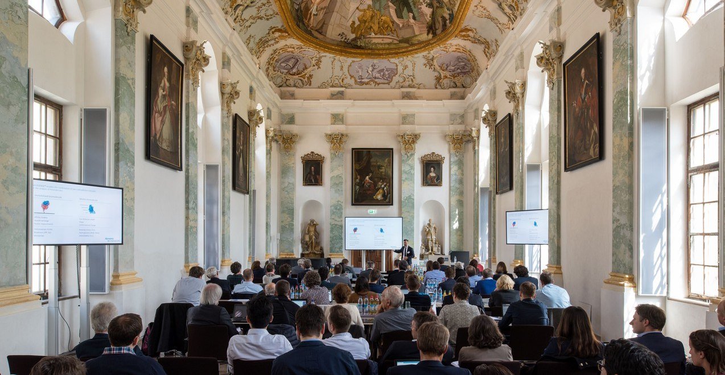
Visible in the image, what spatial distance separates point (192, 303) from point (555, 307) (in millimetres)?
5822

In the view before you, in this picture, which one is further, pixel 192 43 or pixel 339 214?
pixel 339 214

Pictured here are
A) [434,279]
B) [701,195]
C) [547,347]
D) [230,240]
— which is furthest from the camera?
[230,240]

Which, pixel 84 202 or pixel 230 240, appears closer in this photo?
pixel 84 202

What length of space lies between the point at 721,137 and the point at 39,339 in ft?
29.1

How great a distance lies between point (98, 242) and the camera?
795cm

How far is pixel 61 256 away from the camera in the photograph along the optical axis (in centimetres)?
947

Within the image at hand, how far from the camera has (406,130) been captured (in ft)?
85.7

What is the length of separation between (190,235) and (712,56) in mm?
10795

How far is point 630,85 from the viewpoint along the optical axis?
10.2 meters

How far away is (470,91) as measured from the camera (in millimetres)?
26266

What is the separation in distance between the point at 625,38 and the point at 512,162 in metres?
8.44

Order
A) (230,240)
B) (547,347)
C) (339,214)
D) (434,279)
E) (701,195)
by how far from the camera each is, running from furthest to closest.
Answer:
(339,214) → (230,240) → (434,279) → (701,195) → (547,347)

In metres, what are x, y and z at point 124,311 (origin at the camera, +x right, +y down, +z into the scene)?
(-3.98, 2.08, 9.94)

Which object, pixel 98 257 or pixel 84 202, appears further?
pixel 98 257

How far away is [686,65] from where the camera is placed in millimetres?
9391

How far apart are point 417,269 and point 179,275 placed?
804 centimetres

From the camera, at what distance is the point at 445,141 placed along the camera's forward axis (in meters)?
26.4

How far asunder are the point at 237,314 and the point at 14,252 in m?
2.97

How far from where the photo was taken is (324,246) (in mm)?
26281

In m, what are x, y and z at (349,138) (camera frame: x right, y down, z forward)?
(-0.60, -2.18, 26.45)

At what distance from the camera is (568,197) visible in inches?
525

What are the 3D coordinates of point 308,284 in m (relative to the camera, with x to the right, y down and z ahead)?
(-0.82, 1.47, 9.04)
